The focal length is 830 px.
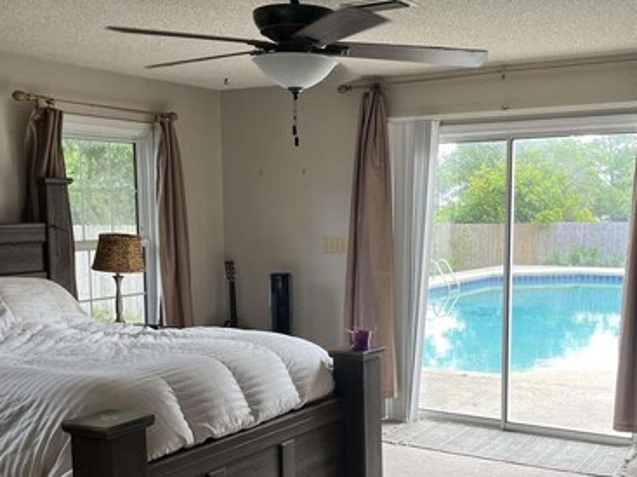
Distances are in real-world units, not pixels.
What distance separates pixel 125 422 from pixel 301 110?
392 cm

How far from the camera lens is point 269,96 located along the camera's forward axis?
625 cm

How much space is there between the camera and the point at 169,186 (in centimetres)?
583

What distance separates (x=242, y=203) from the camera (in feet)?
21.1

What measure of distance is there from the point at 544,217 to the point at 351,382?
2207 millimetres

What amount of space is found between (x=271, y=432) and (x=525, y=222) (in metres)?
2.75

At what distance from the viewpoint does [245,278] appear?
6448mm

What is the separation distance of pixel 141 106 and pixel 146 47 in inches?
42.6

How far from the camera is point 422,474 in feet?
14.9

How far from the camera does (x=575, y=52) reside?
486cm

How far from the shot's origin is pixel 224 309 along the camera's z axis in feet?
21.4

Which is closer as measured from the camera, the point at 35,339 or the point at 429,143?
the point at 35,339

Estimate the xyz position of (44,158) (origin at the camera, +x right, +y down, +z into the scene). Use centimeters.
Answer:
(-161, -46, 498)

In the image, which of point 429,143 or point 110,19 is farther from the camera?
point 429,143

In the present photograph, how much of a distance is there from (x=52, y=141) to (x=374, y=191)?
2.06 m

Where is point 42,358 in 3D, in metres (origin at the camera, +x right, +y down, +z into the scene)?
(-1.14, 0.50, 3.43)

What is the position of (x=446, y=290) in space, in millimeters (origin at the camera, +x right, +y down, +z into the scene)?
(897, 364, 5726)

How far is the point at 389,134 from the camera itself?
571cm

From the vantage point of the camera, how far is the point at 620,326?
480 cm

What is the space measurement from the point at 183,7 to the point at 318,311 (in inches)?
111
